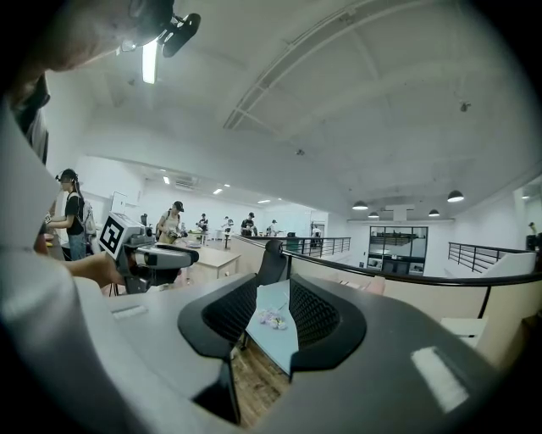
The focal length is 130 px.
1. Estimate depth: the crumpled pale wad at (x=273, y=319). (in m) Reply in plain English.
The distance from the camera to the crumpled pale wad at (x=273, y=319) is 0.57 metres.
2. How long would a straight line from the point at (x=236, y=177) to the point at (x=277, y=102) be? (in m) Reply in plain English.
The straight-line distance between the point at (x=236, y=177) and the point at (x=277, y=102) is 1.77 metres.
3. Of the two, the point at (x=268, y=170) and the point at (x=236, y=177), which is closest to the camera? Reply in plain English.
Measured from the camera, the closer of the point at (x=268, y=170) and the point at (x=236, y=177) is the point at (x=236, y=177).
